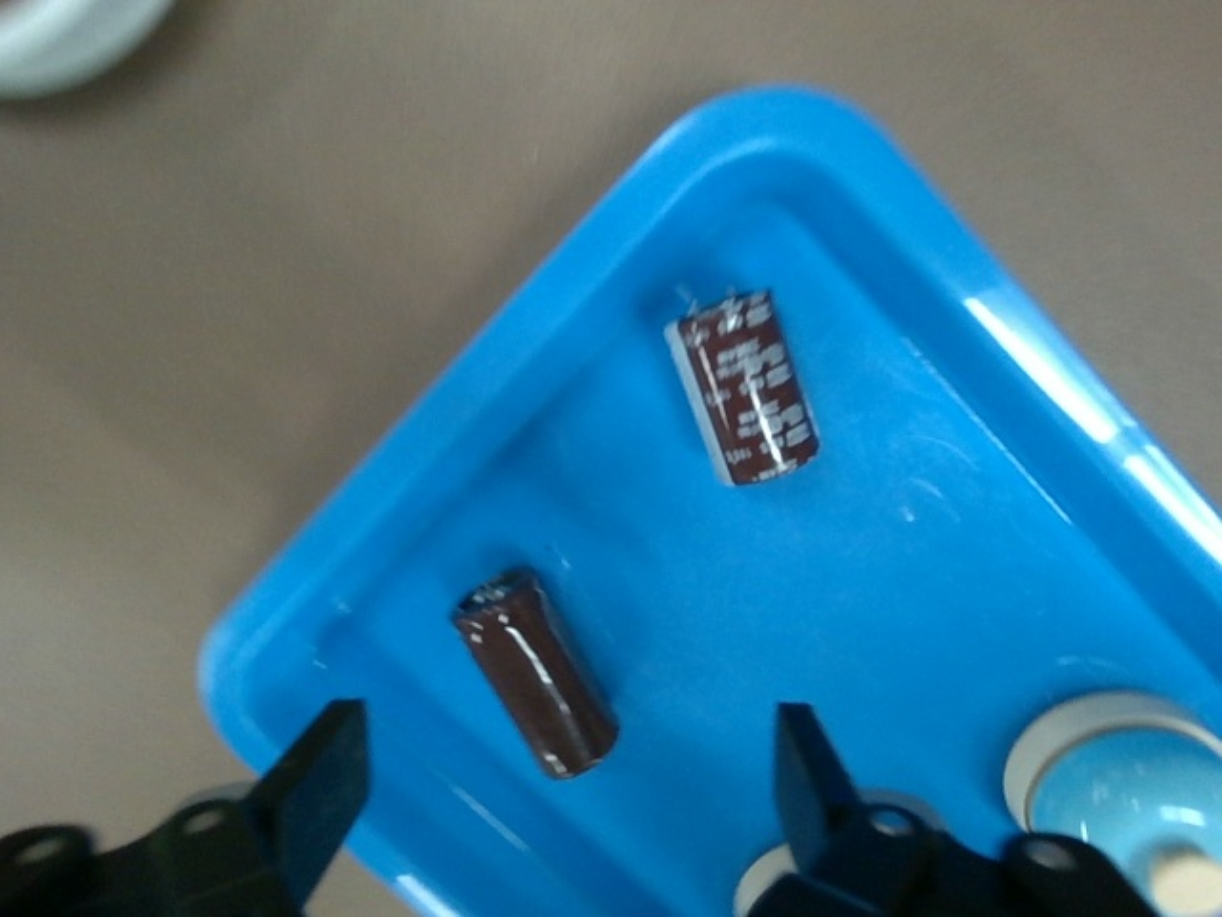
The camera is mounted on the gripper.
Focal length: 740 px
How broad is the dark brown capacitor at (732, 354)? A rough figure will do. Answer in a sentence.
The width of the dark brown capacitor at (732, 354) is 3 cm.

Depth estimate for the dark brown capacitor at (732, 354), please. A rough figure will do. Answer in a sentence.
The dark brown capacitor at (732, 354) has a depth from the camera of 18 cm.

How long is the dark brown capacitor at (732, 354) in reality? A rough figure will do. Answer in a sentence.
Lengthwise, the dark brown capacitor at (732, 354) comes in at around 5 cm.

